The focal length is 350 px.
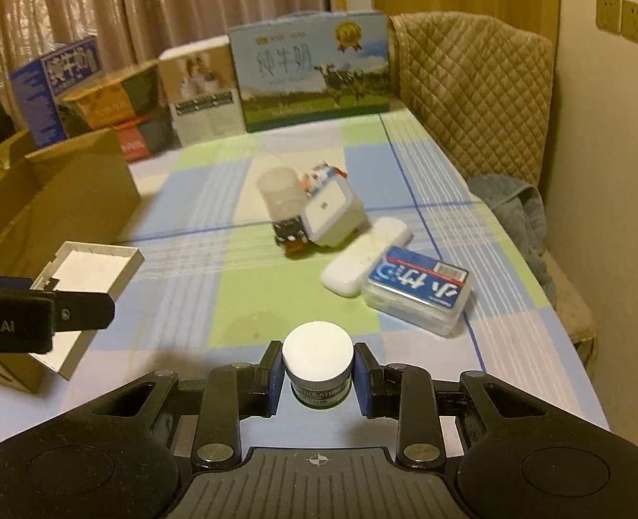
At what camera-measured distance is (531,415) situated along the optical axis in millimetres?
66

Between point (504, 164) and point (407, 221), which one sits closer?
point (407, 221)

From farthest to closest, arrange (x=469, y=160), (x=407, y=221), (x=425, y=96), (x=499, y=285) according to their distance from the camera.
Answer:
1. (x=469, y=160)
2. (x=425, y=96)
3. (x=407, y=221)
4. (x=499, y=285)

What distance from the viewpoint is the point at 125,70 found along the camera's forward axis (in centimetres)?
53.0

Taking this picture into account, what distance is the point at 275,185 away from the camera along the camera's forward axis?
1.401 feet

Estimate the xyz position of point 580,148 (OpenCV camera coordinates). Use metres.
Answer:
(0.651, -0.281, 0.668)

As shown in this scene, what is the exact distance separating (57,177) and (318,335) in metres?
0.351

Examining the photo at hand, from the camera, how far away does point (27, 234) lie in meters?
0.259

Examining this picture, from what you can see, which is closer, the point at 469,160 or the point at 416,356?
the point at 416,356

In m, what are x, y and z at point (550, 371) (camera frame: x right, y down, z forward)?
(0.185, 0.089, 0.227)

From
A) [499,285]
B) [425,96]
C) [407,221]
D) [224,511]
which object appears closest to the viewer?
[224,511]

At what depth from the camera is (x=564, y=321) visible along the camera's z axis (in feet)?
2.005

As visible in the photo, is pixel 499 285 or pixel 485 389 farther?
pixel 499 285

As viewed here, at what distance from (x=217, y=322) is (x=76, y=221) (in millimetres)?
218

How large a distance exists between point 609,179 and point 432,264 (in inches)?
26.34

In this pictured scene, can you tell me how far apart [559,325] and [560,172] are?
0.738 m

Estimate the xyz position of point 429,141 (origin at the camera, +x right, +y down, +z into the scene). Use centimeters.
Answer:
(17.8, -19.2, 53.0)

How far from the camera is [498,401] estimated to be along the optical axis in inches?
3.00

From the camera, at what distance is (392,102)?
672 mm

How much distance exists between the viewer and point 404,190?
43.2cm

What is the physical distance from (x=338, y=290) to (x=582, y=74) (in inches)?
32.40

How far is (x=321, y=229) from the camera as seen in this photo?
347 mm

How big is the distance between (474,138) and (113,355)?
0.813 metres
